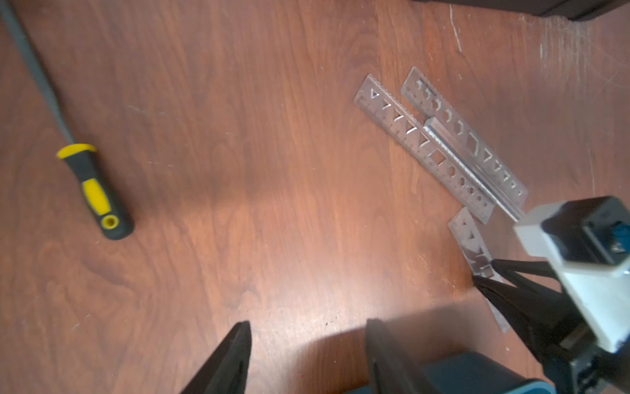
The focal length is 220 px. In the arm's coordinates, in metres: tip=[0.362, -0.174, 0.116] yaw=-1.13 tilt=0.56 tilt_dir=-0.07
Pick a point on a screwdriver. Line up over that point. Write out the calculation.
Screwdriver: at (110, 214)
Spot straight below the gripper: (276, 263)
Gap right in the image ≈ -0.111 m
Gap up in the image ≈ 0.042 m
Image right, in the arm's axes = (cos(yaw), sin(yaw)) = (cos(-1.13), sin(-1.13)) = (0.427, -0.904)
Image up, in the arm's axes = (-sin(yaw), cos(yaw)) = (0.904, 0.427)
Move = gap right * image right + gap up * image up = -0.111 * (0.427, -0.904) + 0.042 * (0.904, 0.427) = (-0.009, 0.118) m
Target = tip + move = (0.362, -0.174) + (-0.009, 0.118) = (0.353, -0.056) m
Distance to move = sqrt((-0.009)^2 + 0.118^2) = 0.118 m
Lined up before the move (within 0.02 m)? 0.118 >= 0.02, so no
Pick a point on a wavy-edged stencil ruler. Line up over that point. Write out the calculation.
Wavy-edged stencil ruler: at (416, 137)
Spot straight below the gripper: (276, 263)
Gap right in the image ≈ 0.145 m
Gap up in the image ≈ 0.113 m
Image right, in the arm's axes = (cos(yaw), sin(yaw)) = (cos(-1.13), sin(-1.13)) = (0.427, -0.904)
Image up, in the arm's axes = (-sin(yaw), cos(yaw)) = (0.904, 0.427)
Move = gap right * image right + gap up * image up = 0.145 * (0.427, -0.904) + 0.113 * (0.904, 0.427) = (0.164, -0.083) m
Target = tip + move = (0.362, -0.174) + (0.164, -0.083) = (0.526, -0.257) m
Distance to move = sqrt(0.164^2 + (-0.083)^2) = 0.184 m
Lined up before the move (within 0.02 m)? 0.184 >= 0.02, so no
